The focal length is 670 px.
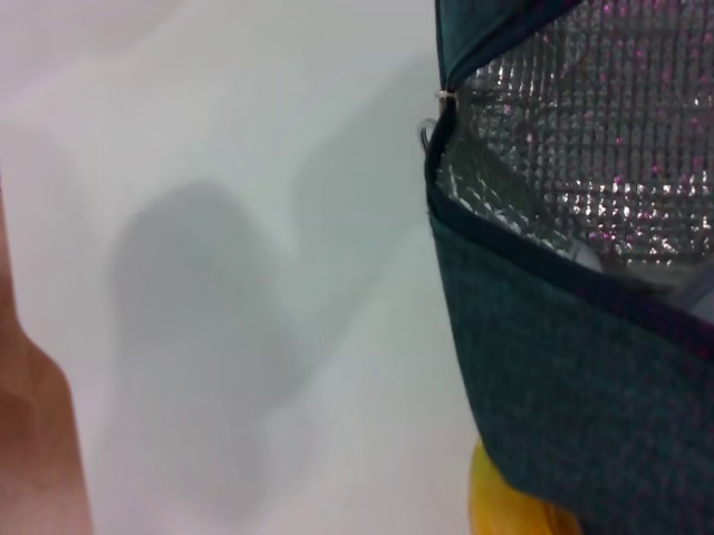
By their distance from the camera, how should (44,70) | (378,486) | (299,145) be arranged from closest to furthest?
(378,486)
(299,145)
(44,70)

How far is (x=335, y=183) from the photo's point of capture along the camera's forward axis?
0.35 meters

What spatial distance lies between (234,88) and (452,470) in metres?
0.25

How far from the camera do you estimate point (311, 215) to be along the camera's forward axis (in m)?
0.35

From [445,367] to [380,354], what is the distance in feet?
0.10

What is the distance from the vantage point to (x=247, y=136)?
38.0 centimetres

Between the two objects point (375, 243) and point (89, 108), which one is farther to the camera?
point (89, 108)

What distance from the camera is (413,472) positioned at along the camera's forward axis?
0.28 m

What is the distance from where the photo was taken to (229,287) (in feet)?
1.13

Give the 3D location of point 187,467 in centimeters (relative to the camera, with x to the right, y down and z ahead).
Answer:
(-8.1, 9.1, 31.1)

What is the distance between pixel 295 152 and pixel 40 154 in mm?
171

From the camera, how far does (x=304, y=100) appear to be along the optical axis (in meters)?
0.38

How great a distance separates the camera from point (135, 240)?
0.37 metres

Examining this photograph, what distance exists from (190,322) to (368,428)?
0.362ft

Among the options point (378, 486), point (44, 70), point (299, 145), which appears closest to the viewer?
point (378, 486)

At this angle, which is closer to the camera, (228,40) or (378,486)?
(378,486)

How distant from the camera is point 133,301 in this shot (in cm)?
35.8

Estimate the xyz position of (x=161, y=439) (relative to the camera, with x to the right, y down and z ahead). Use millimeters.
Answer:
(-96, 80, 321)

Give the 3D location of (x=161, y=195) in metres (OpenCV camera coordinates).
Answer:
(-0.114, -0.042, 0.381)

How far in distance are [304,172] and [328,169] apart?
14 millimetres

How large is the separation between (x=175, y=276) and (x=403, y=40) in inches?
7.01

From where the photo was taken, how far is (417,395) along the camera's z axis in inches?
11.63

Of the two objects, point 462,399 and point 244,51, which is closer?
point 462,399
